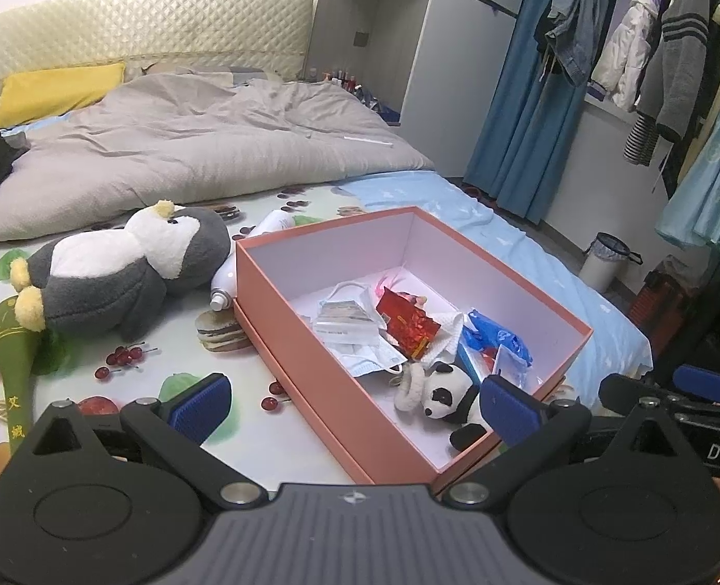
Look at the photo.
How far from the spot at <226, 278> is the rumpled grey quilt at <192, 144>?
=> 40.8 cm.
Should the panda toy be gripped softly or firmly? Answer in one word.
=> Softly
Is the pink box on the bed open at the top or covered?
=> Open at the top
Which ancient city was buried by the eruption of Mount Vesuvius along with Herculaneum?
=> Pompeii was buried along with Herculaneum by the eruption.
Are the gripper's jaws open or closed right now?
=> Open
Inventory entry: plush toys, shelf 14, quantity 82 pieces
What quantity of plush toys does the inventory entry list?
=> 82 pieces
the depth at the small panda toy at <448, 400>?
=> 39.3 cm.
